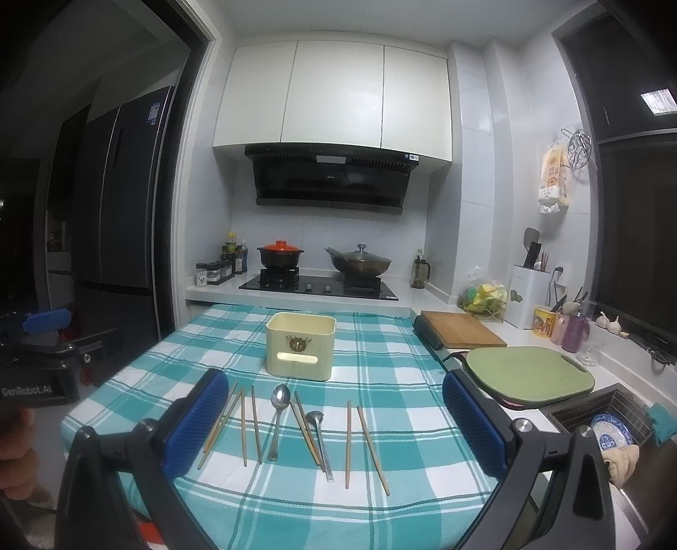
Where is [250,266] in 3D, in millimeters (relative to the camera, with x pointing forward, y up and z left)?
(1627, 172, 546)

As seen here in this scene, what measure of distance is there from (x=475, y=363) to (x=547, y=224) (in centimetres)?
79.7

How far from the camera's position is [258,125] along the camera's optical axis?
1.080 m

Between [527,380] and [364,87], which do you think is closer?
[527,380]

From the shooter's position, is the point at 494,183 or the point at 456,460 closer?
the point at 456,460

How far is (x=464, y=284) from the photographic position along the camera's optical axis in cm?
110.2

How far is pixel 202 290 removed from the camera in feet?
3.541

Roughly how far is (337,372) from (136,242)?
110.3 centimetres

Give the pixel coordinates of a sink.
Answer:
(601,423)

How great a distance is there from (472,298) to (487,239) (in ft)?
1.078

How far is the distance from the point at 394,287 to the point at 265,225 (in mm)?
877

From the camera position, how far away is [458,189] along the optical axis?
3.508ft

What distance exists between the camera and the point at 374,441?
1.330 ft

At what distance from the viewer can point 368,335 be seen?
2.909 feet

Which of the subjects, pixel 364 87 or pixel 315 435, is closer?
pixel 315 435

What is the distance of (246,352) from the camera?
69.3 centimetres

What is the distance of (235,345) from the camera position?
2.390 feet

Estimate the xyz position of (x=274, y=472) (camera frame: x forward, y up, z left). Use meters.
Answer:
(0.318, -0.272, 0.091)
